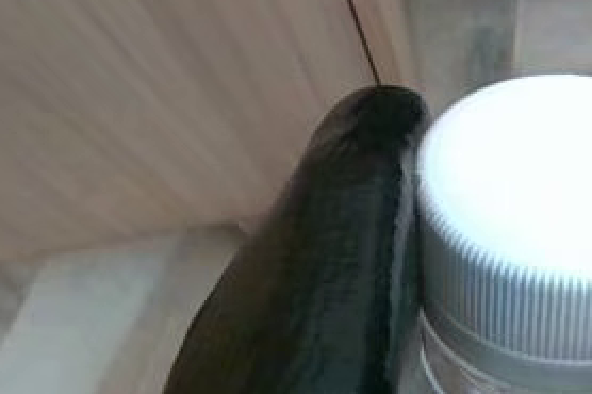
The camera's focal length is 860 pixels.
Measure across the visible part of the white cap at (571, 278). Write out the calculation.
Actual size ≈ 3.0 cm
Edges: (571, 75), (571, 390)
Size in pixels = 390 − 75 = 315 px
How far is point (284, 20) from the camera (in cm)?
46.4
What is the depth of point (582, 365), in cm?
7.3
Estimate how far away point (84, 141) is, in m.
0.553
